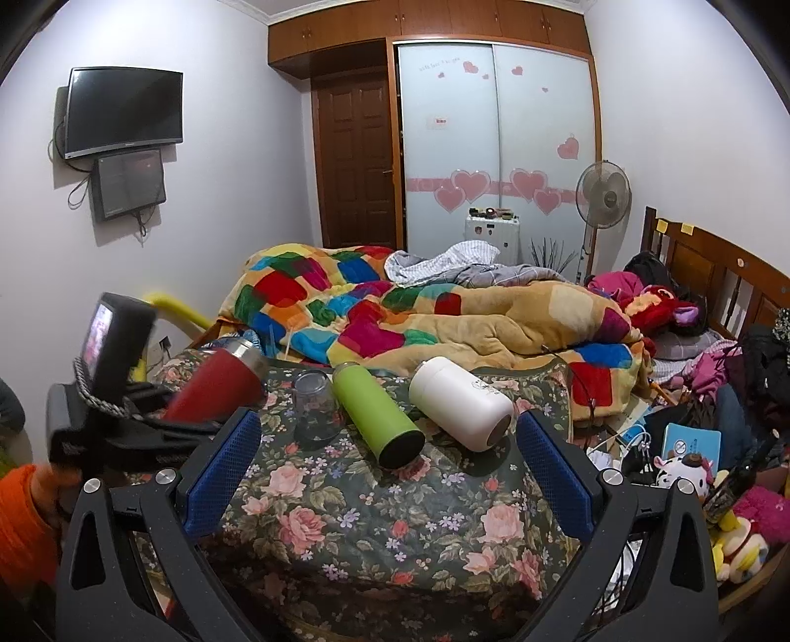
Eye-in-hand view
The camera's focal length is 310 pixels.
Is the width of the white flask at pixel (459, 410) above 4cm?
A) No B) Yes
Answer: B)
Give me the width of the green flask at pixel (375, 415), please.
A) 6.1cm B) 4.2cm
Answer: A)
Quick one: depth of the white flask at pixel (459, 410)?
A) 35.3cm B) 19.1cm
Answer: A)
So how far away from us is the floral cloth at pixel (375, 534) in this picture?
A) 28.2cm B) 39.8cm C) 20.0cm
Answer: A)
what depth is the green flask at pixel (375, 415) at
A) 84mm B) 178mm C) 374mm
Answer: C)
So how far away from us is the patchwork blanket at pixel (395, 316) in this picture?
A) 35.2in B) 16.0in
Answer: A)
